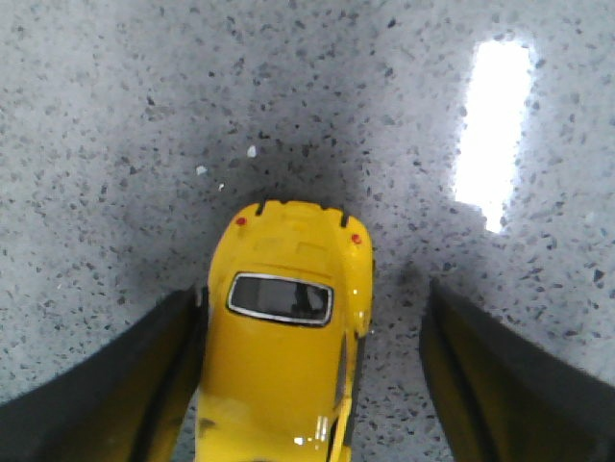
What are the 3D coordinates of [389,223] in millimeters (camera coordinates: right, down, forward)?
(24, 4, 141)

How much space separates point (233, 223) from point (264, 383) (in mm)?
43

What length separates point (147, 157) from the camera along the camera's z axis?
15.1 cm

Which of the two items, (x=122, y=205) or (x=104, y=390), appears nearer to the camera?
(x=104, y=390)

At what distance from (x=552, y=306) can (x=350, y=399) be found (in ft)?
0.213

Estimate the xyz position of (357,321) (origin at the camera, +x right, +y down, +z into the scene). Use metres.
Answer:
(0.013, 0.028, 0.120)

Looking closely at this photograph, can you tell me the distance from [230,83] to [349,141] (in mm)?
40

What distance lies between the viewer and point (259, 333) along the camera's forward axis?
11.0 cm

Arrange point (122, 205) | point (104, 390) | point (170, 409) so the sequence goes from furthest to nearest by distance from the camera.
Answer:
point (122, 205) > point (170, 409) > point (104, 390)

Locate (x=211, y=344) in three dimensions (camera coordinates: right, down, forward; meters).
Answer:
(-0.023, 0.032, 0.114)

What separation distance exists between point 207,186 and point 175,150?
15 mm

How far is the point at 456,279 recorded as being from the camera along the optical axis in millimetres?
141

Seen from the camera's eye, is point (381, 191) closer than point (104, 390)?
No

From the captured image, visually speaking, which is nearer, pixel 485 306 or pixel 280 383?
pixel 280 383

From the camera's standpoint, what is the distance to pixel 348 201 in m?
0.142

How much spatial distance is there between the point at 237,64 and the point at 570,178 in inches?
3.93

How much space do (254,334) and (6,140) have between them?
11.3 centimetres

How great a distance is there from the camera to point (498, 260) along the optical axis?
13.8 cm

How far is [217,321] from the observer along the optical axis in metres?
0.114

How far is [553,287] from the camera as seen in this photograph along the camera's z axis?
136 mm

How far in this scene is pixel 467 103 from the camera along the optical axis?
0.132 meters

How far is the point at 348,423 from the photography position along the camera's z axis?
0.412ft

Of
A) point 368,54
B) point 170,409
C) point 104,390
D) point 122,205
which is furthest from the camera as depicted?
point 122,205
